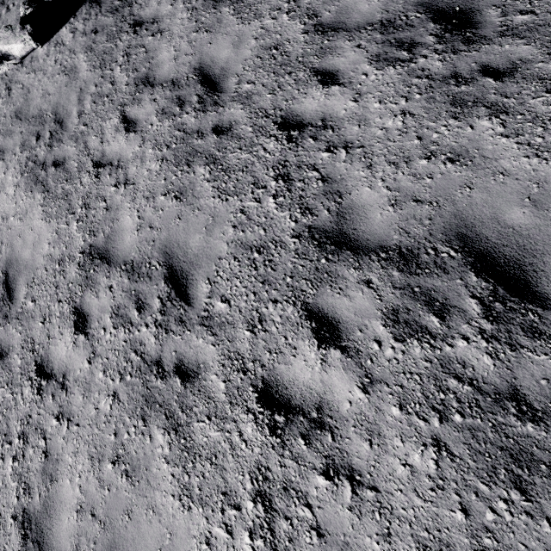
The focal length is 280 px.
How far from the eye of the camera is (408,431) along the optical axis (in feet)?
8.96

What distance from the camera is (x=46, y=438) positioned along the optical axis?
424cm

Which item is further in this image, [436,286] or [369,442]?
[436,286]

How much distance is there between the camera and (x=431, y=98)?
385 cm

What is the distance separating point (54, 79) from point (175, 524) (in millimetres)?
10244

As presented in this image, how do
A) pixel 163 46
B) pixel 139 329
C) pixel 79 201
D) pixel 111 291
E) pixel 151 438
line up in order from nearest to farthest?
pixel 151 438 → pixel 139 329 → pixel 111 291 → pixel 79 201 → pixel 163 46

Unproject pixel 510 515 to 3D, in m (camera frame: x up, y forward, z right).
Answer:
(-2.03, 2.33, 1.99)

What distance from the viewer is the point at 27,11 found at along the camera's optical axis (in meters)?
8.24

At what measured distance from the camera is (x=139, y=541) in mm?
3318

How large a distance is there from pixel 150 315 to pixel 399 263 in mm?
3623

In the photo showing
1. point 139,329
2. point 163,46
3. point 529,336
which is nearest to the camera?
point 529,336

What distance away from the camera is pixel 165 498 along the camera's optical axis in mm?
3369

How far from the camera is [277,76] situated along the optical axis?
16.3 ft

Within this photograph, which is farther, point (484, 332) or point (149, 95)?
point (149, 95)

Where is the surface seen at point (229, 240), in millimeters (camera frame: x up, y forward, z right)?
(529, 4180, -699)

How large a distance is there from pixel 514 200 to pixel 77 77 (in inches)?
379

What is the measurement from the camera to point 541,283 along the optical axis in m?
2.79

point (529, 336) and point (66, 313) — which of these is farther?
point (66, 313)

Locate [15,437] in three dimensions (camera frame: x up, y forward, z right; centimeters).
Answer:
(-264, 448, -424)

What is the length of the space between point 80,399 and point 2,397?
1.94m

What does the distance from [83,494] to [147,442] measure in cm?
119

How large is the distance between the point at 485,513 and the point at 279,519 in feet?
6.27

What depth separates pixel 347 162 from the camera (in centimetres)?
396
